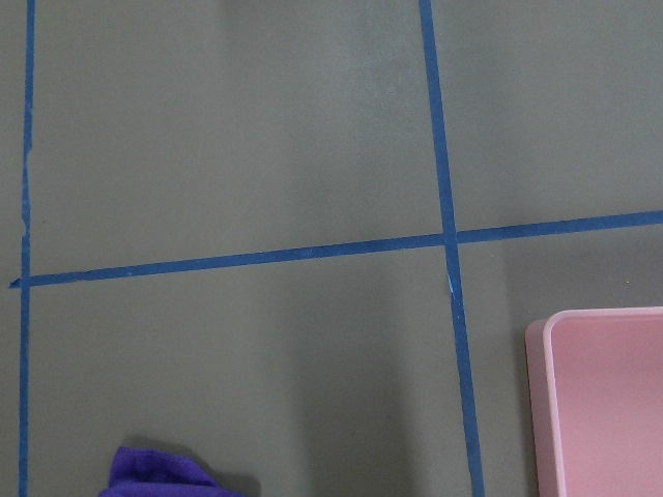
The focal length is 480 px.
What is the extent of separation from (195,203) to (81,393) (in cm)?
20.4

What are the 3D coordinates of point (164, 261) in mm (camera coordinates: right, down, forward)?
(-154, 13, 437)

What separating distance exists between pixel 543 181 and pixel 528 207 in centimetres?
2.4

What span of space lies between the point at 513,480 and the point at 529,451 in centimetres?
2.5

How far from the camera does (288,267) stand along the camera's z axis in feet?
1.358

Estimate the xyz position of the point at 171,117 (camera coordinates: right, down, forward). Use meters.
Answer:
(-0.152, -0.122, 0.452)

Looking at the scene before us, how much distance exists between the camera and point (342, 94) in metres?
0.422

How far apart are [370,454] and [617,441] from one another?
18.3 centimetres

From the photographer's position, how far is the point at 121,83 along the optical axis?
0.466 meters

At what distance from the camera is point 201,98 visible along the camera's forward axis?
0.448 meters

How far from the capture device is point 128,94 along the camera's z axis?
1.520 ft

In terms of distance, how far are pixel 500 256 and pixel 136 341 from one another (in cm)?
32.6

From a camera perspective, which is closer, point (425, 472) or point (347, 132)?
point (425, 472)

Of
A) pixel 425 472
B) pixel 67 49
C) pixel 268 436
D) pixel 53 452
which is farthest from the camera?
pixel 67 49

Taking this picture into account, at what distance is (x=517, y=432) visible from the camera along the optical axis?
14.37 inches

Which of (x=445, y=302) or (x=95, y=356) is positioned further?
(x=95, y=356)

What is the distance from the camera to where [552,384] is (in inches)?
10.70

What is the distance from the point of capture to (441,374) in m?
0.380

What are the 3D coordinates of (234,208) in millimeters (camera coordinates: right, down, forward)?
(-88, -34, 429)

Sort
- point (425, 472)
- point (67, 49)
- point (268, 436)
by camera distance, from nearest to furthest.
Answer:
point (425, 472) → point (268, 436) → point (67, 49)

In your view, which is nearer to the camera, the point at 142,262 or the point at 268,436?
the point at 268,436

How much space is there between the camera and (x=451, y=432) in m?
0.374

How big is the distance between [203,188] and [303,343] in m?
0.167
